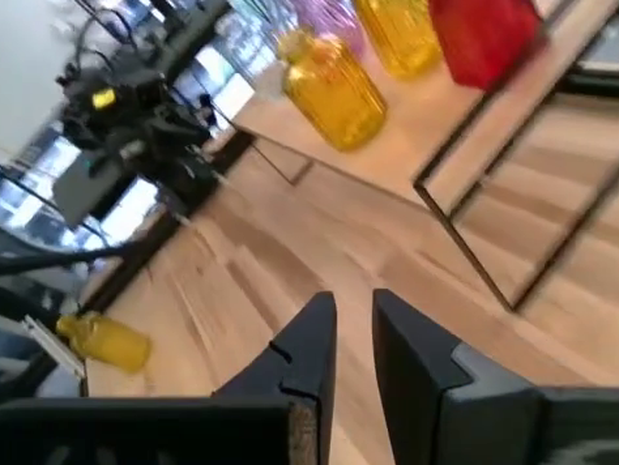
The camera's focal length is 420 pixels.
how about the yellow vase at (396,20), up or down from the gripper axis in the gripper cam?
In the camera picture, the jaws need to travel toward the yellow vase at (396,20) by going up.
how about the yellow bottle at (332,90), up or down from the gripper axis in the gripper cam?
In the camera picture, the jaws need to travel toward the yellow bottle at (332,90) by going up.
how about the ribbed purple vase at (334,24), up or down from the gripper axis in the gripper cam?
In the camera picture, the jaws need to travel toward the ribbed purple vase at (334,24) by going up.
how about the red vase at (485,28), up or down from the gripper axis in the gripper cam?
In the camera picture, the jaws need to travel toward the red vase at (485,28) by going up.
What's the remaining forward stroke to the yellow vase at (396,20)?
The approach-axis offset between the TCP and the yellow vase at (396,20) is 271 mm.
